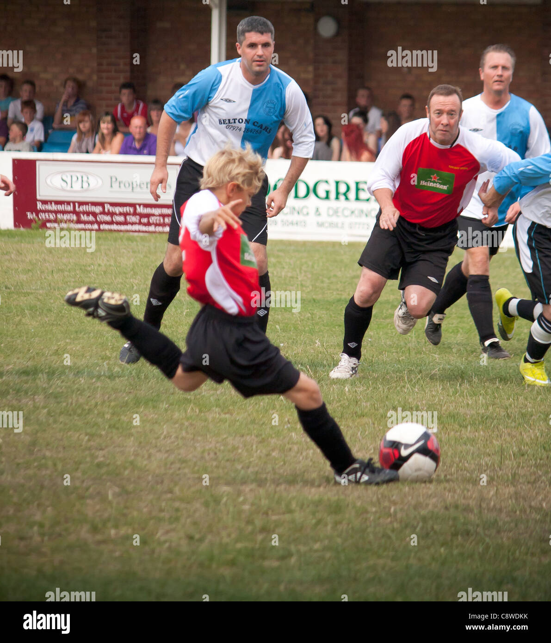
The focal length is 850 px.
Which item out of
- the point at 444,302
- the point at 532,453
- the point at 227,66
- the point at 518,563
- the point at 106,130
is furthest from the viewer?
the point at 106,130

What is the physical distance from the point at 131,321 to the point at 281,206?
84.0 inches

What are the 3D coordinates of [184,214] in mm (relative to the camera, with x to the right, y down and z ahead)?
(-398, -468, 3699)

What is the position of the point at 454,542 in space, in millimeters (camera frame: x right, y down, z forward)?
(687, 848, 3250)

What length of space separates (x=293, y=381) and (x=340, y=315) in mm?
4468

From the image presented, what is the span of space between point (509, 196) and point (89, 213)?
25.9ft

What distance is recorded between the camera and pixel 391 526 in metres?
3.38

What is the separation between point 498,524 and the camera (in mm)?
3451

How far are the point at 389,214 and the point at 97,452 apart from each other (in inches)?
95.3

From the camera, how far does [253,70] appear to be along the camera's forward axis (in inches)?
217

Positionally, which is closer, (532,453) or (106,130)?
(532,453)

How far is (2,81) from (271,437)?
15.7 meters

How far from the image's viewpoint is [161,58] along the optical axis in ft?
65.5

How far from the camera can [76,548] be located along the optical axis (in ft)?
10.0

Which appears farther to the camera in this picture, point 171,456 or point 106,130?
point 106,130

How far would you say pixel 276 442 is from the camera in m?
4.41

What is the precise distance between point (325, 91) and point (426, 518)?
1730 centimetres

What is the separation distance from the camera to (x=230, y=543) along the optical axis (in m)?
3.15

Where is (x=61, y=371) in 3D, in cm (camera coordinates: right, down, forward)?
(-143, 33, 566)

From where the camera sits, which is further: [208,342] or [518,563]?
[208,342]

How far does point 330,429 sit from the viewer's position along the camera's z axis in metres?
3.72

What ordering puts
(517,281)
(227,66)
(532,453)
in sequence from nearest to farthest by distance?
(532,453), (227,66), (517,281)

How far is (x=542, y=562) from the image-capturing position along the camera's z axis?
3.12 meters
